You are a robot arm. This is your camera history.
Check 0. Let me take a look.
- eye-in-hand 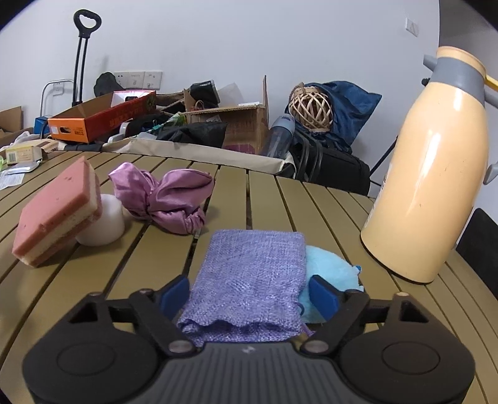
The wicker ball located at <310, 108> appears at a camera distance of 79.8cm.
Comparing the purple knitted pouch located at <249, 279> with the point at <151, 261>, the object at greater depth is the point at <151, 261>.
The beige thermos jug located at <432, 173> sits 19.5cm from the camera.
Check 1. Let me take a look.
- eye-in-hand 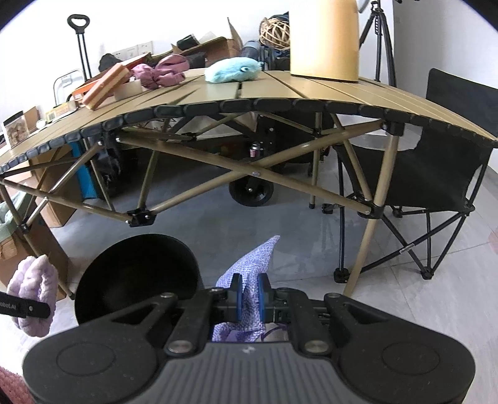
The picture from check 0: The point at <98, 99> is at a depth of 64.3cm.
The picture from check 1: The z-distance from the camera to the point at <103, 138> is 26.3cm.
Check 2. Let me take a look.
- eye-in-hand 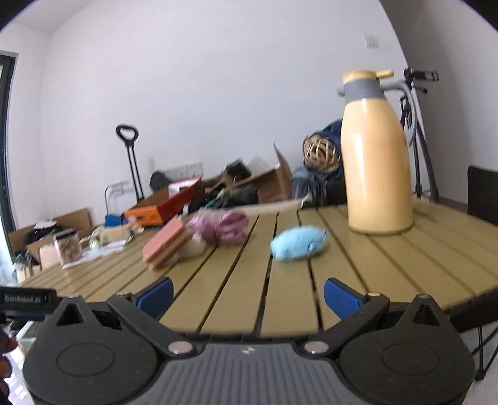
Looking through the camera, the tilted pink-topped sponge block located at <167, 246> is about 39.7cm away.
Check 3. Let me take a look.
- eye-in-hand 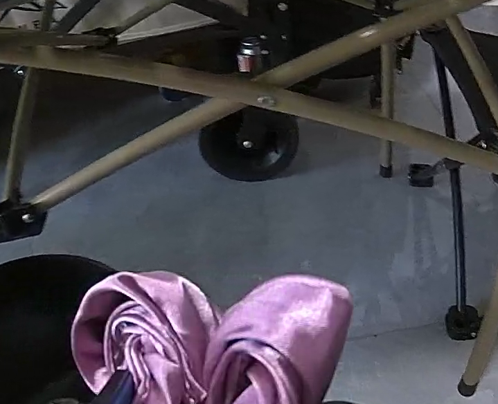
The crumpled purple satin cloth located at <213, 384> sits 10.4cm from the camera.
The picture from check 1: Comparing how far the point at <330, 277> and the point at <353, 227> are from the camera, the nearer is the point at <330, 277>.
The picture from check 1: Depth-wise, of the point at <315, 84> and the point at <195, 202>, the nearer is the point at <315, 84>.
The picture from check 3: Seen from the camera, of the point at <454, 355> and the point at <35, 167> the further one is the point at <35, 167>.
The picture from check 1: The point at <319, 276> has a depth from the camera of 63.1cm.
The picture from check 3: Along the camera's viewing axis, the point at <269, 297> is 10.3cm out.
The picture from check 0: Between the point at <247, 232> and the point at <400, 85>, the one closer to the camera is the point at <247, 232>.
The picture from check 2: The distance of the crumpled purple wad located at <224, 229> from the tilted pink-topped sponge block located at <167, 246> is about 12.1cm.
